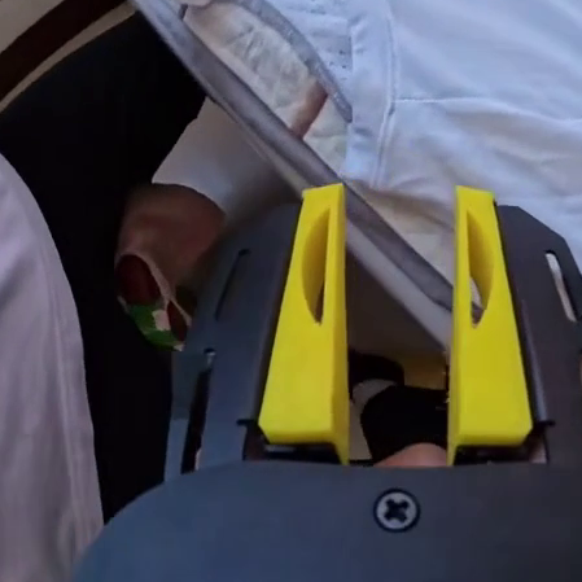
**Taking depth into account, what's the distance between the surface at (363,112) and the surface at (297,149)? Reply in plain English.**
Best guess: 73 millimetres.

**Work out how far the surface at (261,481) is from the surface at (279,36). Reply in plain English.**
About 236 millimetres.

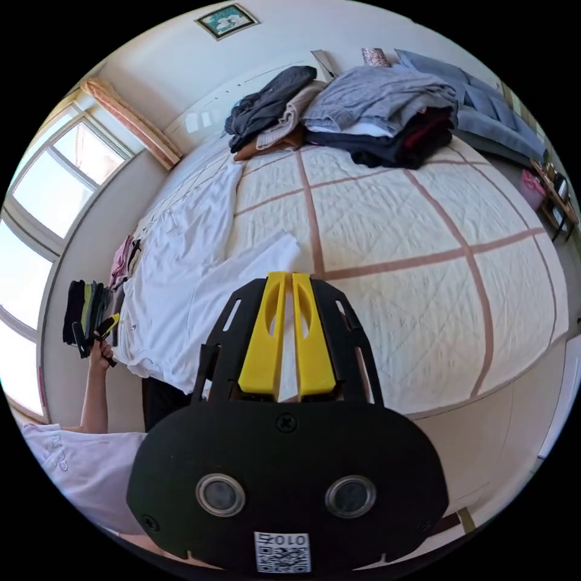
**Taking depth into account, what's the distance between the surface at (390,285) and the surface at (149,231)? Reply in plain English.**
Best guess: 994 millimetres.

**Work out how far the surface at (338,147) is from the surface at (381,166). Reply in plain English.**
About 131 millimetres.

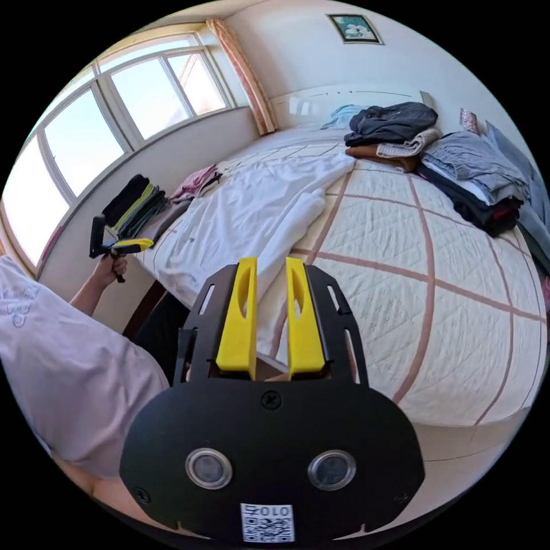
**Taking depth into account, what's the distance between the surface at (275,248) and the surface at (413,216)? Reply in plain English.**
Best guess: 272 millimetres.

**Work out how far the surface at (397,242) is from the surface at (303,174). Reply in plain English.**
About 373 millimetres.

